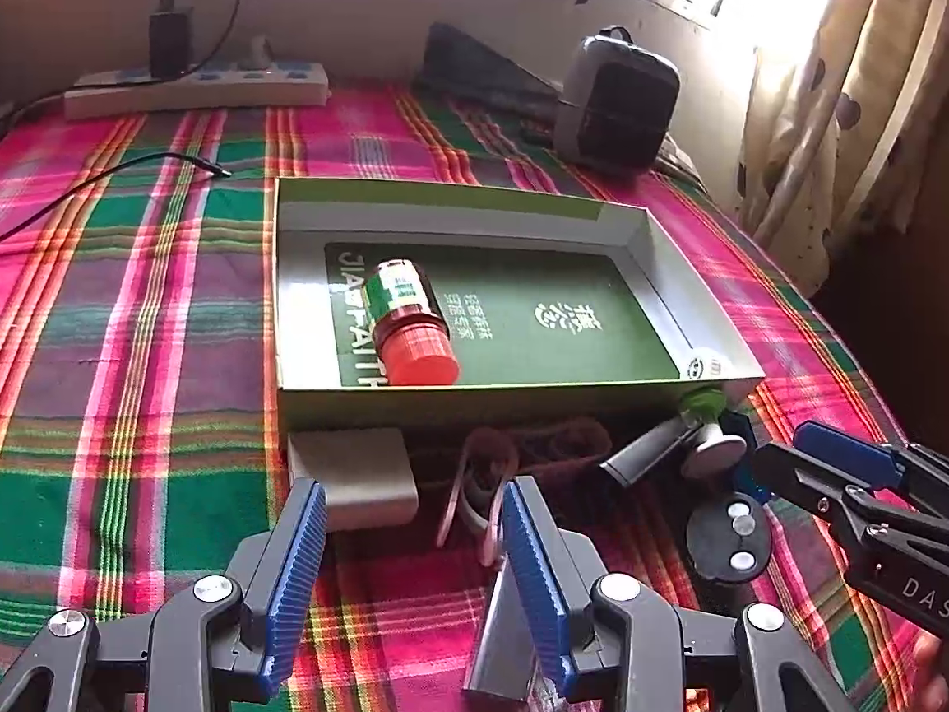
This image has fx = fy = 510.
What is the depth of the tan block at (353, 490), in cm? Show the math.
Actual size ≈ 3.4 cm
Opposite edges: (349, 430), (357, 529)
Size in the image = √((357 − 349)² + (529 − 430)²) = 99 px
Distance from the camera = focal length × actual size / size in the image = 510 × 3.4 / 99 = 17.5 cm
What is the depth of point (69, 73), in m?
0.40
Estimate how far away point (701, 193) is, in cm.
51.4
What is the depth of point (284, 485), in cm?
17.3
